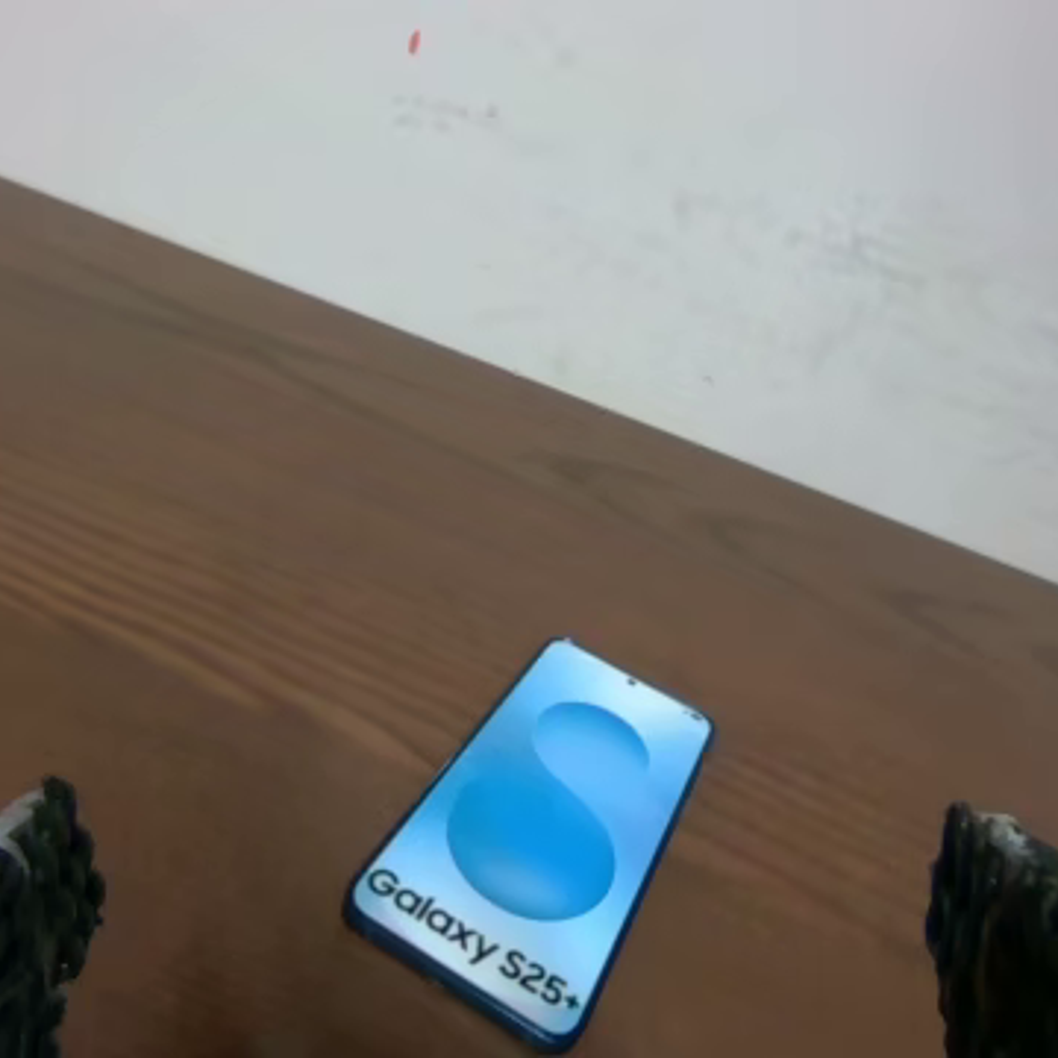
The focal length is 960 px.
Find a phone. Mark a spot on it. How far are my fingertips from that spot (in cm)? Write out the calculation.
Where the fingertips would meet: pixel (512, 868), depth ≈ 9.5 cm
Phone: pixel (498, 891), depth ≈ 28.1 cm
Ahead = object depth - fingertip depth = 28.1 - 9.5 = 18.6 cm
Right of the fingertips ≈ -0.6 cm
Down from the fingertips ≈ 7.3 cm
Straight-line distance = √(ahead² + right² + down²) = √(18.6² + (-0.6)² + 7.3²) = 20.0 cm
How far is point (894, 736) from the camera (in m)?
0.421
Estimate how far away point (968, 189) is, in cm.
51.8
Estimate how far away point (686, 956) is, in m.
0.293
